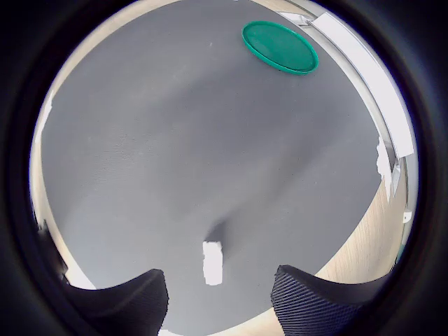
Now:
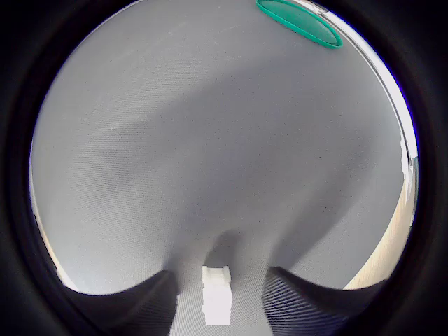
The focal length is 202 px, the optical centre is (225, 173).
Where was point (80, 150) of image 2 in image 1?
[115, 166]
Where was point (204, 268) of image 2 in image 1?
[204, 243]
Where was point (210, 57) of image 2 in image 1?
[205, 102]
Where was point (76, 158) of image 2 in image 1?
[111, 172]
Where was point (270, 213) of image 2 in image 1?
[246, 204]
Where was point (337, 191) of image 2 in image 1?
[295, 190]
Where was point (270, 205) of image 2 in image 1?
[246, 199]
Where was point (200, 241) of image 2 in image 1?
[203, 222]
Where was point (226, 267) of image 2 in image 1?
[219, 241]
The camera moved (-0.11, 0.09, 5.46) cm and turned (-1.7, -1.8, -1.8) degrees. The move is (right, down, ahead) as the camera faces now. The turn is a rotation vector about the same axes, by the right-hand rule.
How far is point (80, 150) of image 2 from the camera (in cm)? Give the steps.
Match in image 1: (115, 166)
Lens distortion: too large to triangulate
Estimated depth ≈ 7.2 cm
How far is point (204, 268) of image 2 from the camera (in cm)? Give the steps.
Match in image 1: (204, 243)
Lens distortion: too large to triangulate
Estimated depth ≈ 7.8 cm
